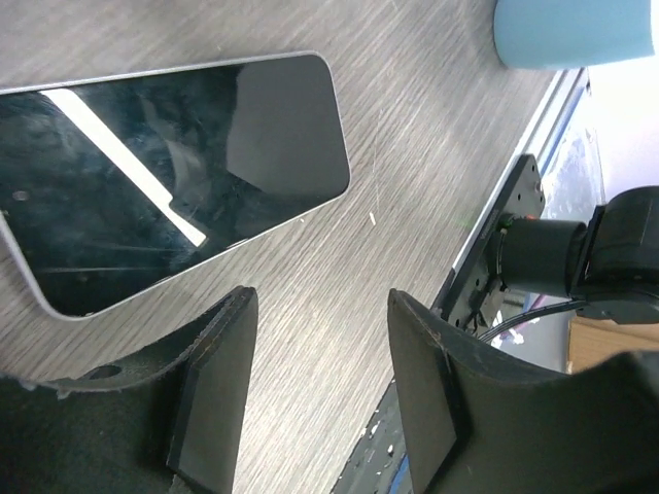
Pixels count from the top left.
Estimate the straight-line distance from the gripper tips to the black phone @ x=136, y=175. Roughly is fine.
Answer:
That's about 8 centimeters.
